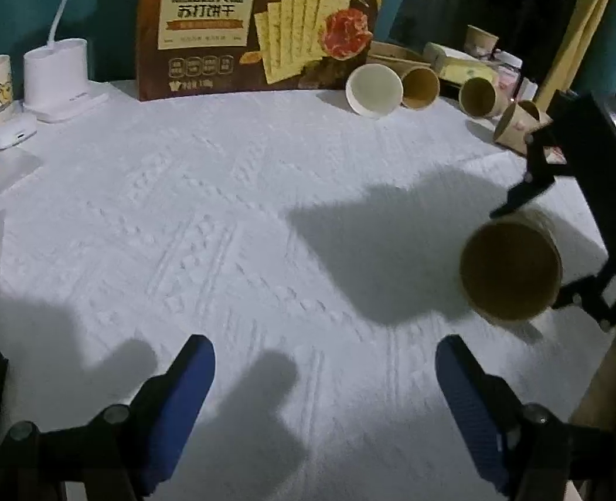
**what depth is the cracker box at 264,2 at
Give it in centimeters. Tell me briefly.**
Depth: 35.8 centimetres.

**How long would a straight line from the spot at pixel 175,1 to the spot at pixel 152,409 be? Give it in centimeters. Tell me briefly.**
approx 40.7 centimetres

